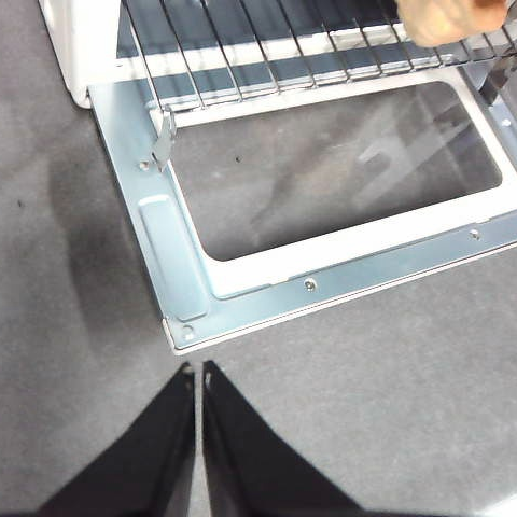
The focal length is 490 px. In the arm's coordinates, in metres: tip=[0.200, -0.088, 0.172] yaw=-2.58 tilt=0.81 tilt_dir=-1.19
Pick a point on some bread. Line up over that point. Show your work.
Bread: pixel (445, 16)
Spot straight below the gripper: (147, 424)
Gap right in the image ~ 0.147 m
Gap up in the image ~ 0.207 m
Image right, in the arm's axes = (cos(yaw), sin(yaw)) = (cos(-2.58), sin(-2.58)) = (-0.846, -0.533)
Image up, in the arm's axes = (-sin(yaw), cos(yaw)) = (0.533, -0.846)
Move = gap right * image right + gap up * image up = 0.147 * (-0.846, -0.533) + 0.207 * (0.533, -0.846) = (-0.014, -0.253) m
Goal = tip + move = (0.200, -0.088) + (-0.014, -0.253) = (0.186, -0.341) m
Length of the move = sqrt((-0.014)**2 + (-0.253)**2) = 0.253 m
Lined up to begin with (within 0.02 m)? 0.253 >= 0.02, so no
